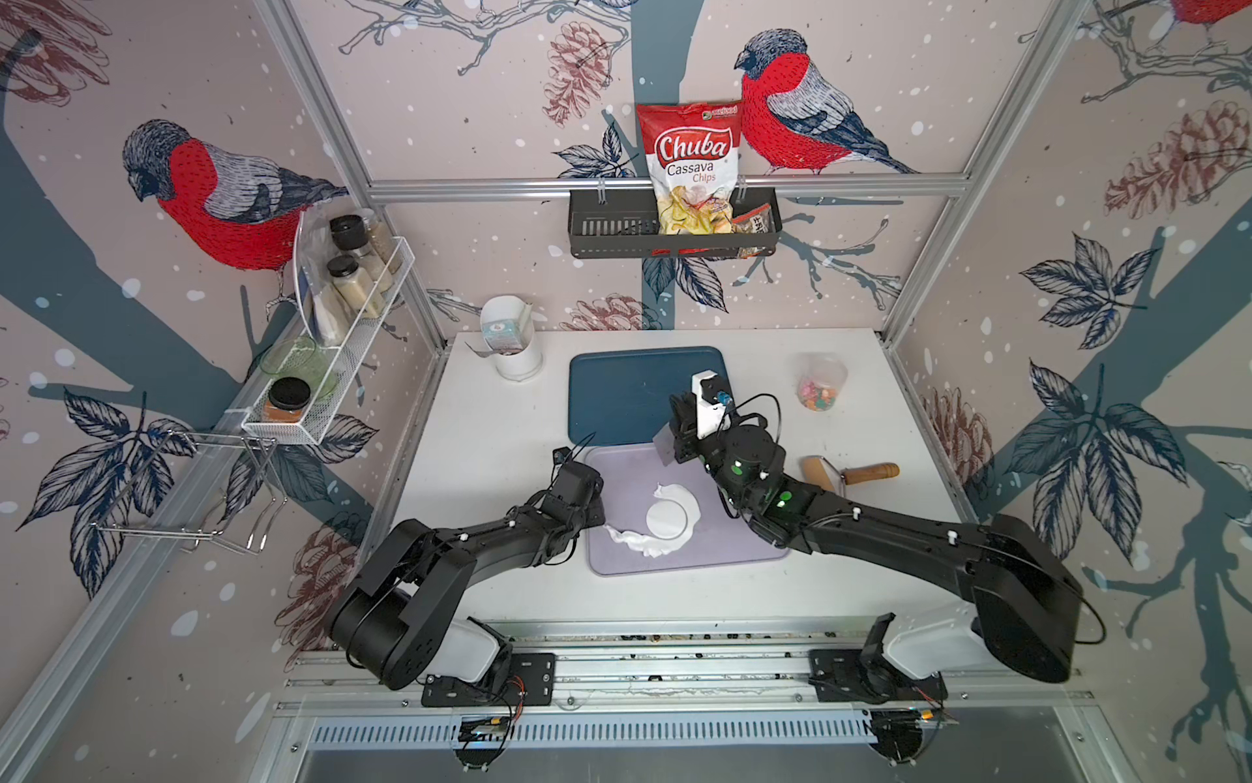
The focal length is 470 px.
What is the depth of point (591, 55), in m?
0.81
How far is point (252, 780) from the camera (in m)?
0.68
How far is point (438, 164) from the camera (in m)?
0.92
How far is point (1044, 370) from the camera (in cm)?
79.7
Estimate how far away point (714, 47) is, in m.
0.80
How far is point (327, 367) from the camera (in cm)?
68.7
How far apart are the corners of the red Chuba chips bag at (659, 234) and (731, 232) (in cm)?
13.4
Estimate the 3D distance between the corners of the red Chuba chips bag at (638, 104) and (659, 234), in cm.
21.8
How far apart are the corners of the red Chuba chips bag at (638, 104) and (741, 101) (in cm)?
17.3
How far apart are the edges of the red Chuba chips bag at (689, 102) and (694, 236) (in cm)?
21.6
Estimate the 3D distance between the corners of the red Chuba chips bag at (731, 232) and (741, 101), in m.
0.21
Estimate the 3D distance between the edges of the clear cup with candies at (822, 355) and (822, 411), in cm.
12.9
